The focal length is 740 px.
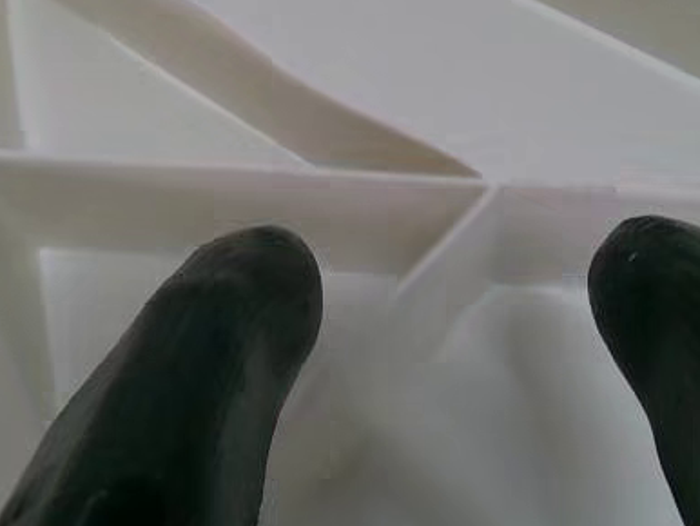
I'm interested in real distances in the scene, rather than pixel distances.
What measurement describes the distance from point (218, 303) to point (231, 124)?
0.088m

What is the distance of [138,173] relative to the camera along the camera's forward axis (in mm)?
122

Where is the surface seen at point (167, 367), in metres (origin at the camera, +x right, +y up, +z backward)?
(-0.016, -0.009, -0.068)

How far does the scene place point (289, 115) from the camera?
0.150 m

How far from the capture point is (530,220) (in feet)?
0.397

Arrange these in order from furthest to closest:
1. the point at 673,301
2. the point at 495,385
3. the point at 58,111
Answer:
the point at 58,111 → the point at 495,385 → the point at 673,301

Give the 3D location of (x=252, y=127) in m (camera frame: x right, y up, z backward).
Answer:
(-0.020, 0.029, -0.156)

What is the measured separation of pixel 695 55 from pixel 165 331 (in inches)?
5.17

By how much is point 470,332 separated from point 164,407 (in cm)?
7.3

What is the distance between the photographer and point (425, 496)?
4.70 inches

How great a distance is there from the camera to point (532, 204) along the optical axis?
0.389 ft

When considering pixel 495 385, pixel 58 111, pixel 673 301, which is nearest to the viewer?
pixel 673 301

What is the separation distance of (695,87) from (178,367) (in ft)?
0.431

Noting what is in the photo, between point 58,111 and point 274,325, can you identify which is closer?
point 274,325

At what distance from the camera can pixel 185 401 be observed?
2.59 inches

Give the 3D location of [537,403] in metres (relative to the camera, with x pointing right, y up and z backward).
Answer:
(0.032, -0.023, -0.122)

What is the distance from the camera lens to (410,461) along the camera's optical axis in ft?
0.398

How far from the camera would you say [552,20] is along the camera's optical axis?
0.534 ft

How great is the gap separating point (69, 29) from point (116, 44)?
0.042 ft

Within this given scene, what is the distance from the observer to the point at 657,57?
0.155m

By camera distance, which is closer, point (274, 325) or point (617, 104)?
point (274, 325)

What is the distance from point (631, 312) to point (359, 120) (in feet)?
0.233
